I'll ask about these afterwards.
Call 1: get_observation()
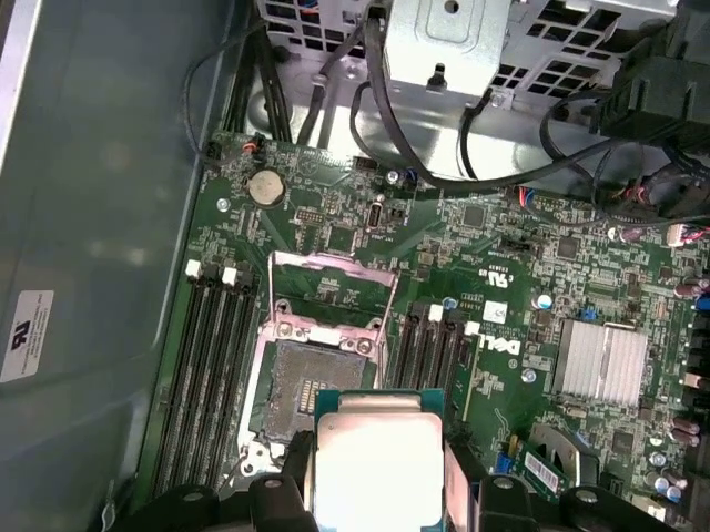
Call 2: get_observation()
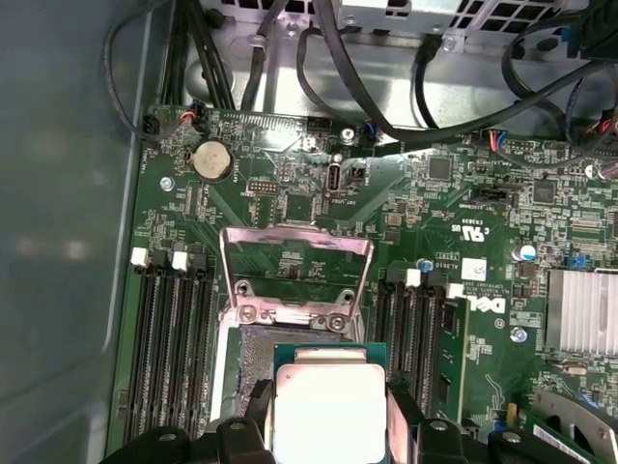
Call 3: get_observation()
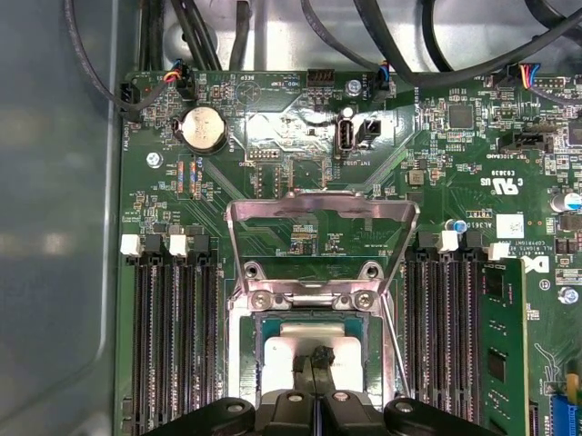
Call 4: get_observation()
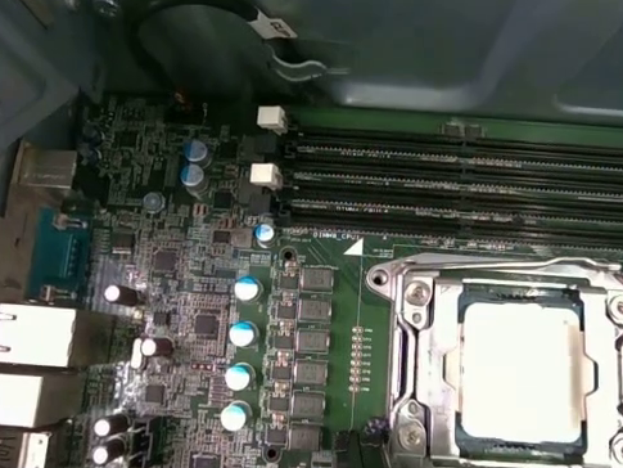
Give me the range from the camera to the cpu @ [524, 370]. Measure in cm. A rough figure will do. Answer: 16 centimeters
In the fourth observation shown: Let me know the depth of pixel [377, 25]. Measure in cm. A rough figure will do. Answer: 15 centimeters
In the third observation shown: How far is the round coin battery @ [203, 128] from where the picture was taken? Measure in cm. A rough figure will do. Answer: 17 centimeters
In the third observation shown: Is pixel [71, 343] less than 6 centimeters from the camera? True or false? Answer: False
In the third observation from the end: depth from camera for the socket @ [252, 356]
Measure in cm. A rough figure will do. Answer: 20 centimeters
